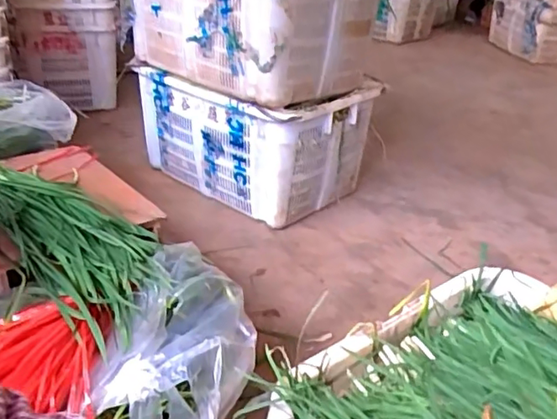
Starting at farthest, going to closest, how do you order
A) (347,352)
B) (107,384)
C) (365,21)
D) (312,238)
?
1. (312,238)
2. (365,21)
3. (107,384)
4. (347,352)

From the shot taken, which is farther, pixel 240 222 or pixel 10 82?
pixel 240 222

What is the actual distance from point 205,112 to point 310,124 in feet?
0.993

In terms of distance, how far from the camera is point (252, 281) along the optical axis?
144.8cm

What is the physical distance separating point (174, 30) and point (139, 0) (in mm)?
162

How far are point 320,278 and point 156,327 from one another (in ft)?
2.041

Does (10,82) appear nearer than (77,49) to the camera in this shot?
Yes

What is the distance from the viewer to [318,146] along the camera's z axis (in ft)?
5.048

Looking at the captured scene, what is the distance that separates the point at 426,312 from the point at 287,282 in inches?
26.43

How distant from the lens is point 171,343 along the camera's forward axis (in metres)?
0.841

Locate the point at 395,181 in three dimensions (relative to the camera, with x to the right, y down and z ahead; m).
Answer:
(0.408, -0.098, 2.001)

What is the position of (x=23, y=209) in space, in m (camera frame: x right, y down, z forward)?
(-0.451, 0.001, 1.013)

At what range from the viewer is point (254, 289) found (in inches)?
56.05

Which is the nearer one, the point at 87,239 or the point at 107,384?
the point at 107,384

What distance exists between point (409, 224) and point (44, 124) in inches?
41.72

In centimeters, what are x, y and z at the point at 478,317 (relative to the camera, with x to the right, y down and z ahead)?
(28.7, 15.5, 82.3)

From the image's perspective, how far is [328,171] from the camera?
5.446ft

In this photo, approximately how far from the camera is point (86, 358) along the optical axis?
828mm

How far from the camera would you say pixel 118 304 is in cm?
88.7

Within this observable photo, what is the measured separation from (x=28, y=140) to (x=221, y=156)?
0.511 meters

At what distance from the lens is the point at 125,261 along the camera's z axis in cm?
93.8

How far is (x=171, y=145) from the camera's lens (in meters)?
1.726

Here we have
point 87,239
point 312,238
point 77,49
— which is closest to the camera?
point 87,239
